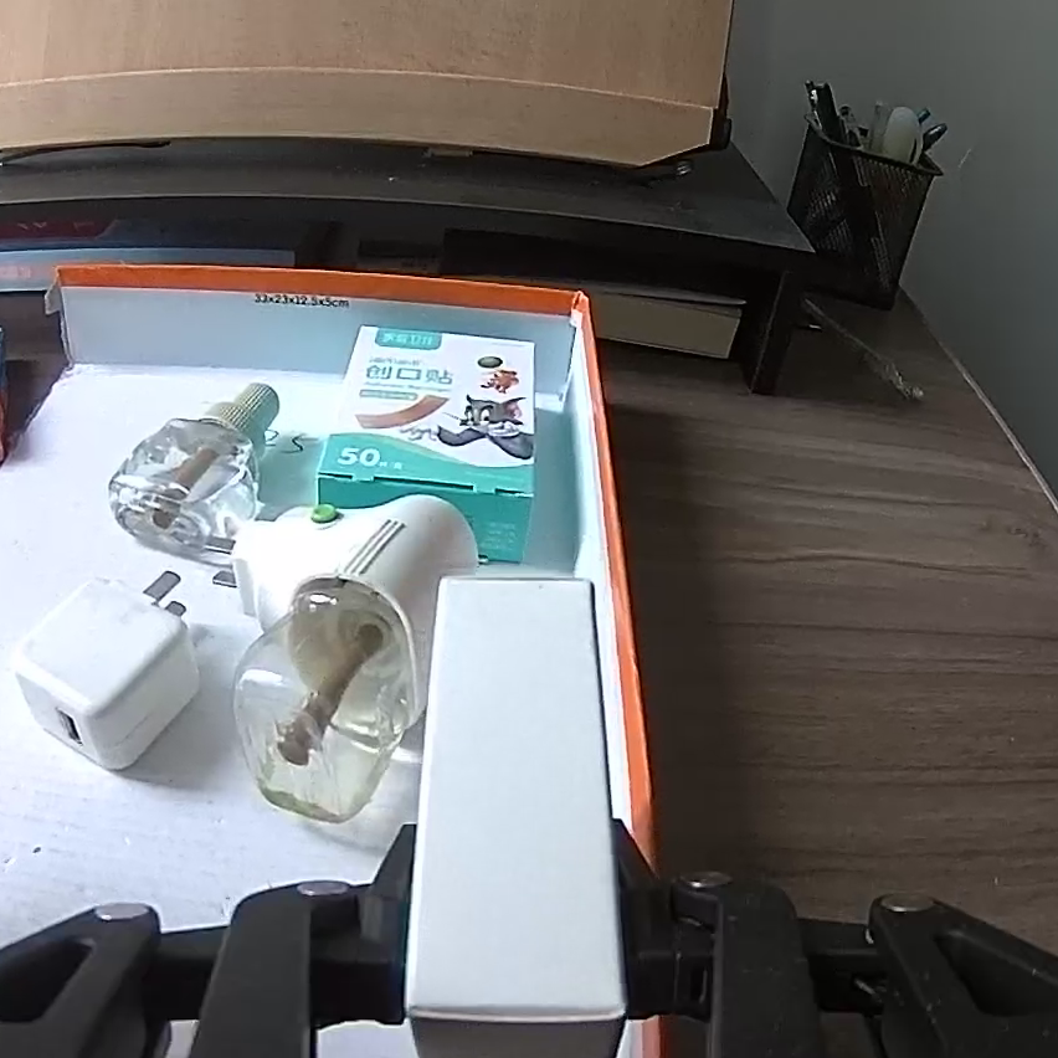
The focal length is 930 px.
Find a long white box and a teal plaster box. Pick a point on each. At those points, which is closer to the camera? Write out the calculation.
Long white box: pixel (513, 746), depth: about 11.1 cm
Teal plaster box: pixel (438, 436), depth: about 30.3 cm
Depths: 11.1 < 30.3
Answer: long white box
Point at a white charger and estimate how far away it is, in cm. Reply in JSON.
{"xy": [109, 672], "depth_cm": 22.5}
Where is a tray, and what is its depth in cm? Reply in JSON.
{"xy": [599, 498], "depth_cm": 26.6}
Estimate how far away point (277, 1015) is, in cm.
6.9
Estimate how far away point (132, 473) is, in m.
0.29
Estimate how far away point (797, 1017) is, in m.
0.07
